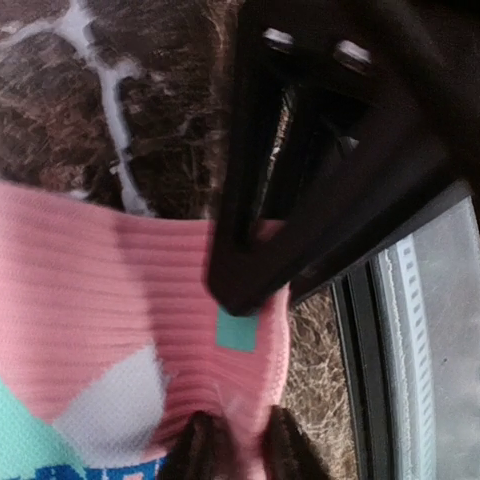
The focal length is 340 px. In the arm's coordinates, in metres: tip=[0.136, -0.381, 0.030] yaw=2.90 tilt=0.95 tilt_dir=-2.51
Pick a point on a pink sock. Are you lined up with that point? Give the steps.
Pink sock: pixel (77, 344)
Going straight down, the gripper lands at: (242, 423)
Gap right in the picture ≈ -0.045 m
Gap up in the picture ≈ 0.024 m
Picture right, in the arm's axes = (cos(yaw), sin(yaw)) = (cos(2.90), sin(2.90)) = (-0.971, 0.239)
Picture up, in the arm's axes = (-sin(yaw), cos(yaw)) = (-0.239, -0.971)
Move = gap right × picture right + gap up × picture up = -0.045 × (-0.971, 0.239) + 0.024 × (-0.239, -0.971) = (0.038, -0.034) m
New position = tip + move = (0.136, -0.381) + (0.038, -0.034) = (0.174, -0.415) m
Length of the move = √(0.038² + (-0.034)²) = 0.051 m
Lined up (within 0.02 m)? 0.051 ≥ 0.02, so no
